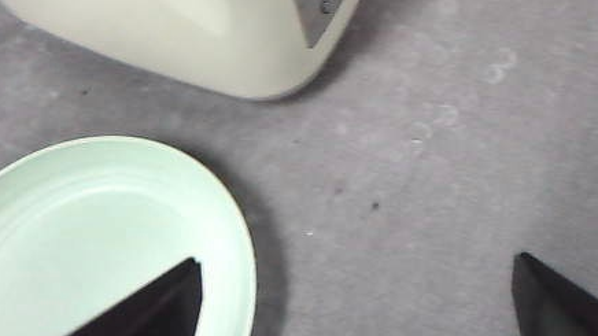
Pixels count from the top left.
- the pale mint round plate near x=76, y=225 offset from the fingertips along pointing direction: 21.9 cm
- the pale mint round plate L/R of the jaws: left
